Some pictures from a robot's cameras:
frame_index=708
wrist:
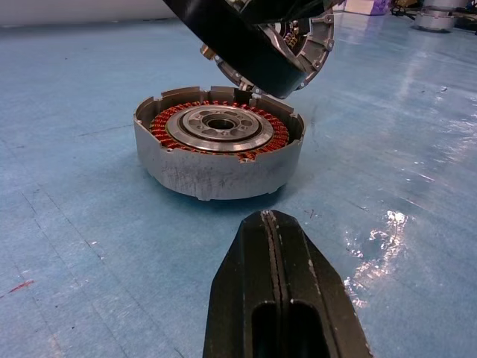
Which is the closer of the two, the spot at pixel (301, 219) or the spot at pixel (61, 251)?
Closer: the spot at pixel (61, 251)
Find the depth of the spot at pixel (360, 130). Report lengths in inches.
That's 9.3 inches.
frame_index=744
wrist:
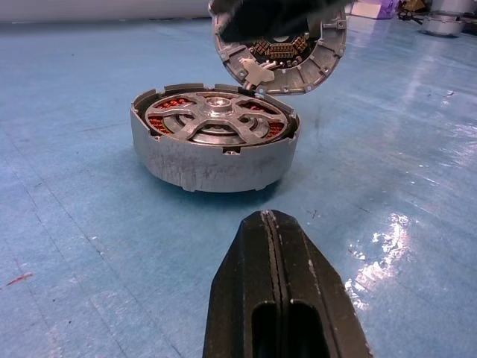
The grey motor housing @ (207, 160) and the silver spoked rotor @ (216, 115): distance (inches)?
Close to 1.3 inches.
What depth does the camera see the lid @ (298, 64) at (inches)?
About 7.6 inches from the camera.
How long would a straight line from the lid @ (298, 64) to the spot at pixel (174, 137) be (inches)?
Just about 4.2 inches.
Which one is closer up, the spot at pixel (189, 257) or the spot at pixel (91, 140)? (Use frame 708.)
The closer one is the spot at pixel (189, 257).
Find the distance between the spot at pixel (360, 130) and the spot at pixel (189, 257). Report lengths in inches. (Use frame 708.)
Close to 7.1 inches.
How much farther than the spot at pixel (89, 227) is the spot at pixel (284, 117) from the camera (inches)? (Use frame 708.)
I'd say 2.0 inches.
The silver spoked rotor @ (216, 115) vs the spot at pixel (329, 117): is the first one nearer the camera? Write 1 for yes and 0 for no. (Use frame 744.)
1
